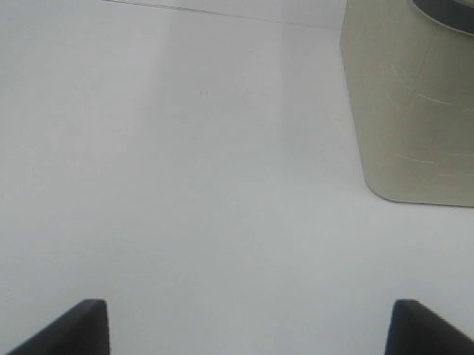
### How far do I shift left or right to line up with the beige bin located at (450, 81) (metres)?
I'd say 0.144 m right.

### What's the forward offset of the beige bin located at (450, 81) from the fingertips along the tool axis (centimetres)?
The beige bin located at (450, 81): 23.7 cm.

